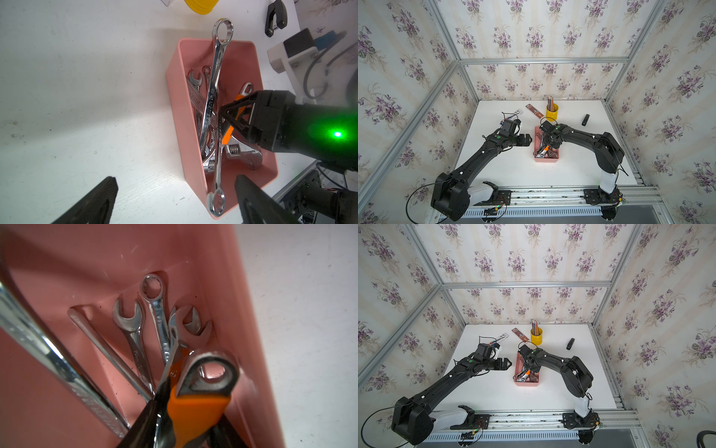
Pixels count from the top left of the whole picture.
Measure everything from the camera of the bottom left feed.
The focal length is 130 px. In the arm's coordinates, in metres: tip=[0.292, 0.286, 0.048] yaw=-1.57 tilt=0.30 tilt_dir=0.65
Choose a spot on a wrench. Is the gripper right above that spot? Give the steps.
Wrench: pixel (197, 404)
Where the gripper would land: (180, 407)
Error right in the image ≈ 0.013 m
Error up in the image ≈ 0.026 m
Image right, in the arm's axes = (cos(yaw), sin(yaw)) = (cos(-1.57), sin(-1.57)) = (0.001, -1.000)
Image up, in the arm's axes = (-sin(yaw), cos(yaw)) = (1.000, 0.001)
Move = error right × image right + error up × image up = 0.013 × (0.001, -1.000) + 0.026 × (1.000, 0.001) = (0.026, -0.013) m
Goal = tip + move = (0.292, 0.286) + (0.026, -0.013) = (0.318, 0.273) m
Length of the move = √(0.026² + (-0.013)²) = 0.029 m
Lined up (within 0.02 m)? 0.029 ≥ 0.02, so no
